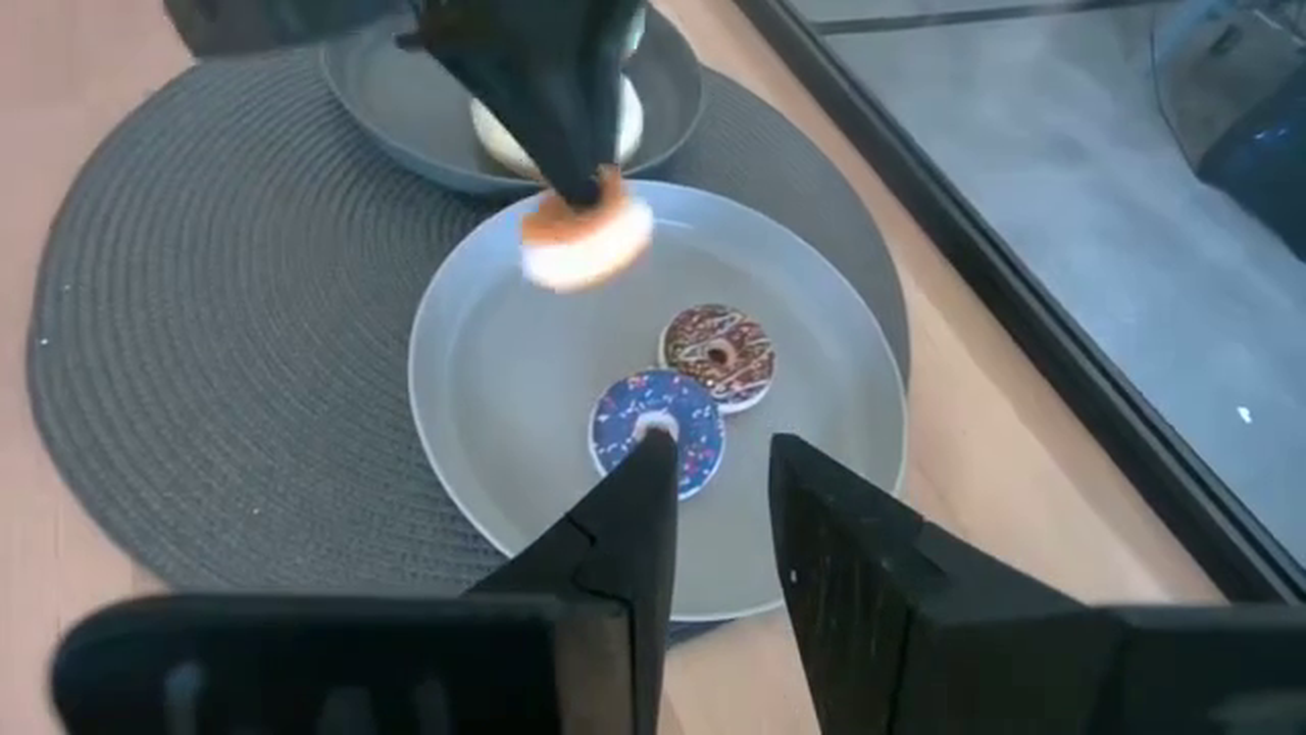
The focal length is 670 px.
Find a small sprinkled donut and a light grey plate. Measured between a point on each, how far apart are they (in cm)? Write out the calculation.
Small sprinkled donut: at (660, 399), depth: about 24.4 cm
Light grey plate: at (519, 350), depth: about 26.6 cm
Difference across the image: about 5.9 cm
Depth difference = 26.6 - 24.4 = 2.2 cm
Straight-line distance = sqrt(difference across the image^2 + depth difference^2) = sqrt(5.9^2 + 2.2^2) = 6.3 cm
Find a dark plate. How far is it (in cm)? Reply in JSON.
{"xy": [405, 101], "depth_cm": 32.7}
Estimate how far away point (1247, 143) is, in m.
2.160
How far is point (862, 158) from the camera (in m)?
0.395
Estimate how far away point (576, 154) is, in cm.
21.3
